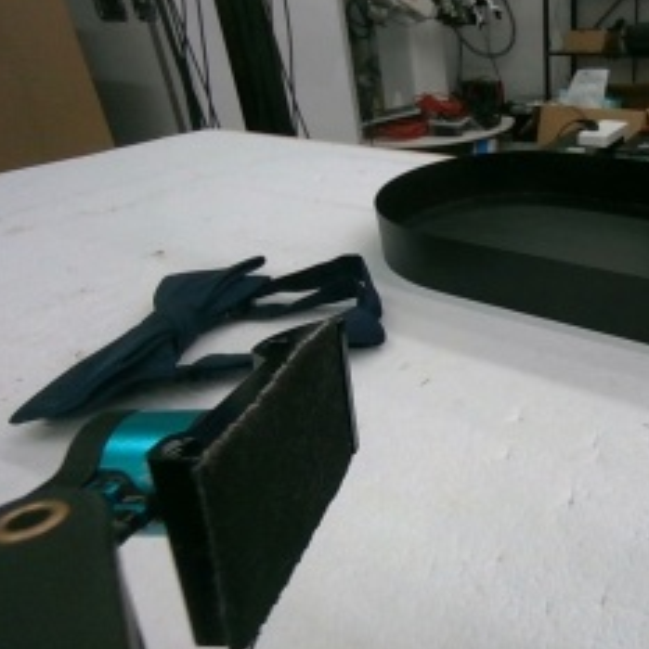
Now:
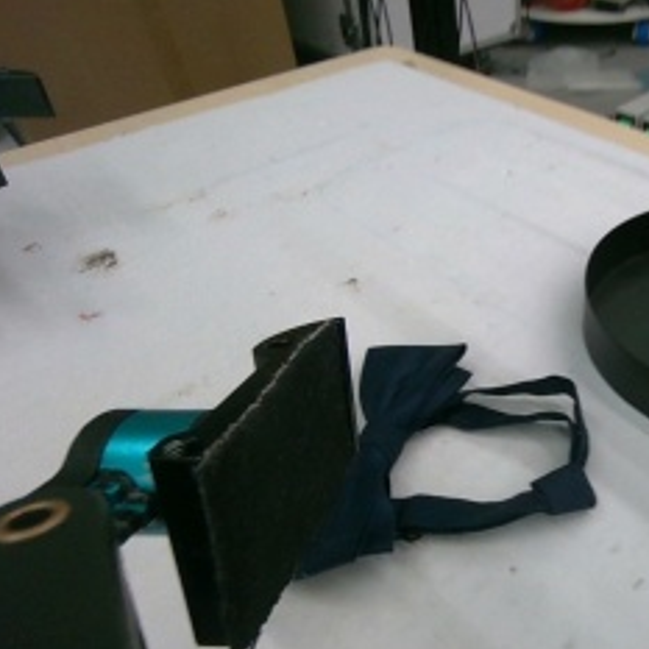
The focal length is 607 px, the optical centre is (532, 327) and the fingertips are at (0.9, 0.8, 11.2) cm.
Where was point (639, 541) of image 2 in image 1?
[426, 359]
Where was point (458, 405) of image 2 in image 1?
[256, 303]
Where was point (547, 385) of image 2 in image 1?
[340, 268]
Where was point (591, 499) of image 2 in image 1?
[381, 338]
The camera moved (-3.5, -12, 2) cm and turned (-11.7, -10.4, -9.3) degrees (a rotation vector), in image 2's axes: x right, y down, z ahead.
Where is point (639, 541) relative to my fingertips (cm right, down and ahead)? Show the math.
In image 1: (426, 359)
Lens distortion: small
Without the rotation = (426, 359) rotated by (11.7, 10.4, 9.3) degrees = (543, 226)
Shift in y = 226 - 541 = -315 px
Pixels from centre = 226 - 327 = -101 px
Depth = (focal length · move down - pixels from centre · move ahead) / shift = (607 · (-12) - (-101) · 2) / (-315) = (-7284 - (-202)) / (-315) = -7082 / (-315) = 22.5 cm
Right of the camera = (x - centre x) · depth / focal length = (639 - 532) · 22.5 / 607 = 4.0 cm
Down from the camera = (y - centre y) · depth / focal length = (541 - 327) · 22.5 / 607 = 7.9 cm
From the fingertips = (right, down, depth) - fingertips = (4.0, 7.9, 22.5) - (0.9, 0.8, 11.2) = (3.1, 7.1, 11.3) cm
Between the fingers? no
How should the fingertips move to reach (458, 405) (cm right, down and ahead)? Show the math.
In image 1: (256, 303)
Lens distortion: small
Without the rotation = (256, 303) rotated by (11.7, 10.4, 9.3) degrees = (390, 147)
Shift in y = 147 - 405 = -258 px
Pixels from centre = 147 - 327 = -180 px
Depth = (focal length · move down - pixels from centre · move ahead) / shift = (607 · (-12) - (-180) · 2) / (-258) = (-7284 - (-360)) / (-258) = -6924 / (-258) = 26.8 cm
Right of the camera = (x - centre x) · depth / focal length = (458 - 532) · 26.8 / 607 = -3.3 cm
Down from the camera = (y - centre y) · depth / focal length = (405 - 327) · 26.8 / 607 = 3.4 cm
From the fingertips = (right, down, depth) - fingertips = (-3.3, 3.4, 26.8) - (0.9, 0.8, 11.2) = (-4.2, 2.6, 15.6) cm
Between the fingers? no
